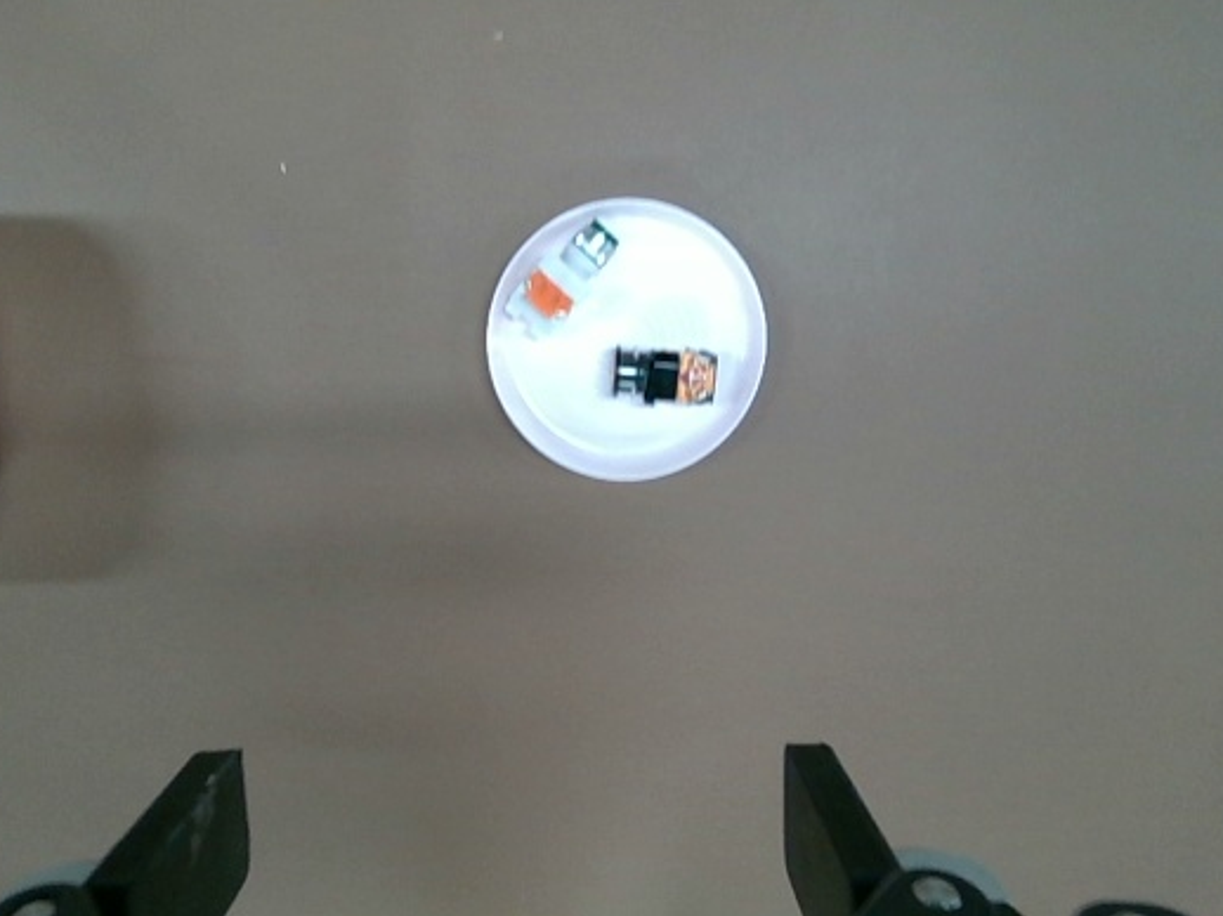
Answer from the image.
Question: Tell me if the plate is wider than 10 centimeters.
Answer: yes

